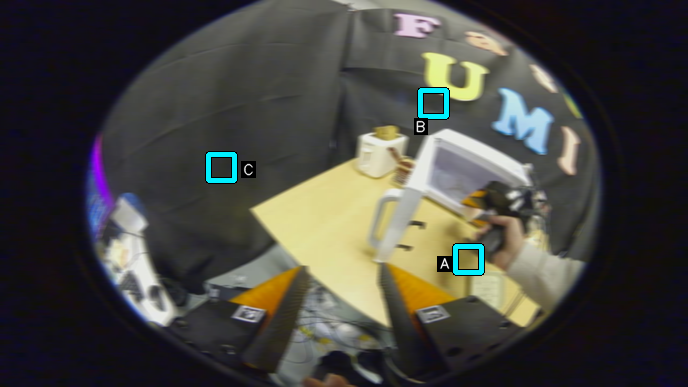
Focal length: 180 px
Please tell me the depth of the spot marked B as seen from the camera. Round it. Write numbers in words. Twenty-eight inches.
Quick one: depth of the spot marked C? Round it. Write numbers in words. Twenty-six inches.
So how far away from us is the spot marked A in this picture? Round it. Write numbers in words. Fifteen inches.
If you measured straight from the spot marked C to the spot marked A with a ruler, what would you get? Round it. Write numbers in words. Forty-two inches.
